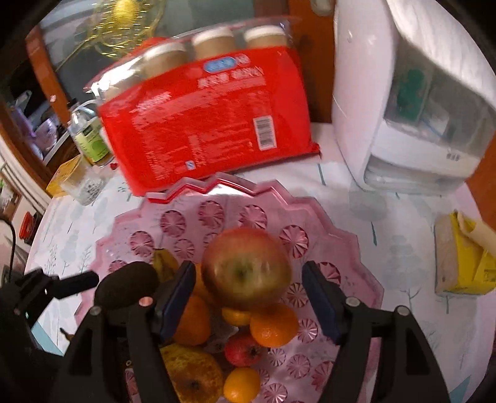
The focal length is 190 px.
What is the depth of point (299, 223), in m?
0.154
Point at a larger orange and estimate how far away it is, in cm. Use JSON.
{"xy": [274, 325], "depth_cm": 12.2}
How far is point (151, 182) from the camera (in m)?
0.233
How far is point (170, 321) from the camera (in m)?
0.069
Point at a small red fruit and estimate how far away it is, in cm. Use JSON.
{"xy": [241, 350], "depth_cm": 12.4}
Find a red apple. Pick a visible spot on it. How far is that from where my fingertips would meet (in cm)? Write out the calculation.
Where the fingertips would meet: pixel (250, 265), depth ≈ 12.9 cm
Red apple: pixel (245, 265), depth ≈ 11.7 cm
Forward = object depth - fingertip depth = 11.7 - 12.9 = -1.2 cm
Right of the fingertips ≈ -0.3 cm
Down from the fingertips ≈ -0.4 cm
Total distance = sqrt(forward^2 + right^2 + down^2) = sqrt((-1.2)^2 + (-0.3)^2 + (-0.4)^2) = 1.3 cm
